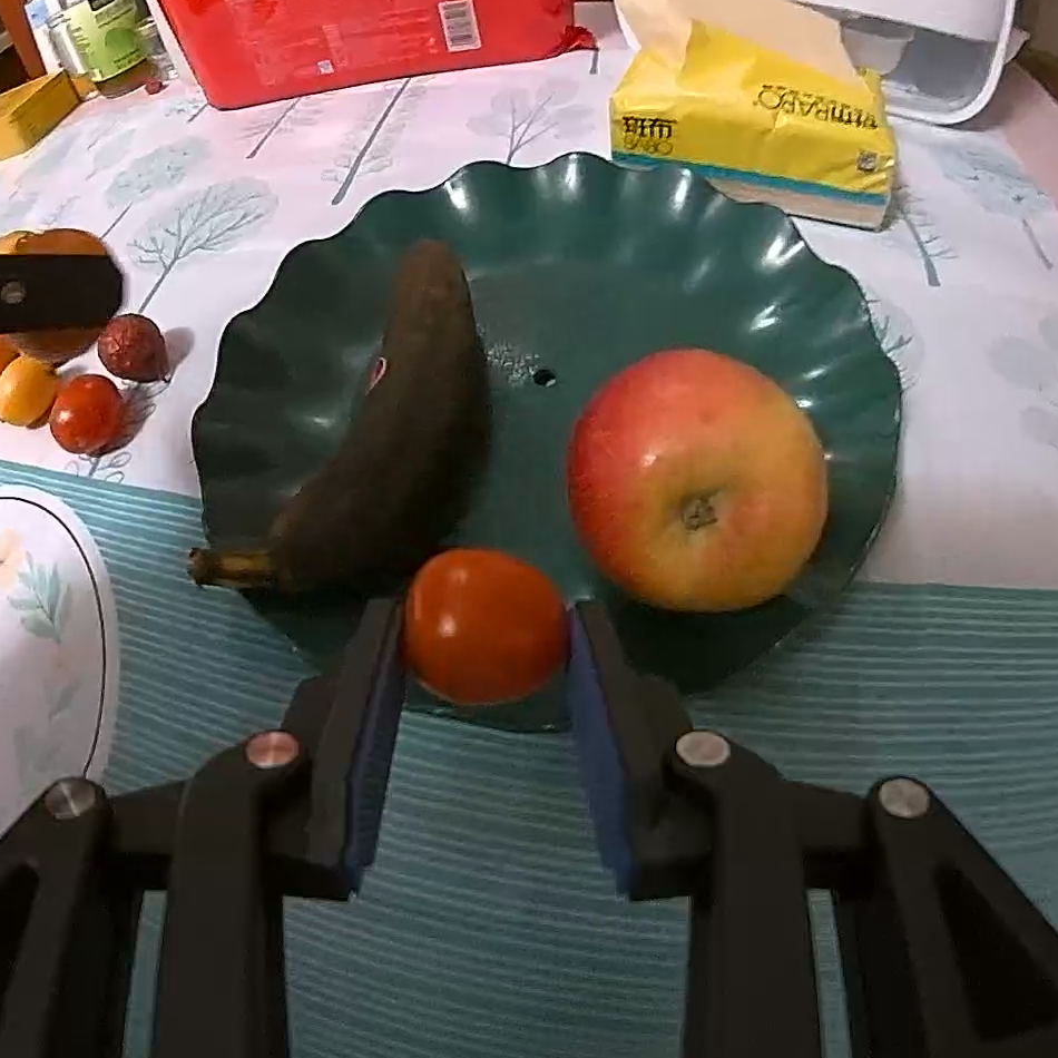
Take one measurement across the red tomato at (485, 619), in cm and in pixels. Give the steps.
Physical size ≈ 2.7 cm
Endpoints: (485, 550), (485, 703)
Size in pixels = 703 - 550 = 153 px
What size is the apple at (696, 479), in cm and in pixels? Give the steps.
Physical size ≈ 6.4 cm
Endpoints: (696, 350), (696, 610)
Size in pixels = 610 - 350 = 260 px
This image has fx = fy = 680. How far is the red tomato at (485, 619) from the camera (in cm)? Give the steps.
Depth = focal length × physical size / size in pixels = 680 × 2.7 / 153 = 12.0 cm
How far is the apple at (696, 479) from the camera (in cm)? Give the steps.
Depth = focal length × physical size / size in pixels = 680 × 6.4 / 260 = 16.7 cm
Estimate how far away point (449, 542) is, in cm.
20.7
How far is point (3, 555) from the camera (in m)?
0.240
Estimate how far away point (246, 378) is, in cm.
24.4
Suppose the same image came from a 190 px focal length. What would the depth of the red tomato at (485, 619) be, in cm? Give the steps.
Depth = focal length × physical size / size in pixels = 190 × 2.7 / 153 = 3.4 cm
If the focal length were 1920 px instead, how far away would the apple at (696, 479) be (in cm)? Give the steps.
Depth = focal length × physical size / size in pixels = 1920 × 6.4 / 260 = 47.3 cm
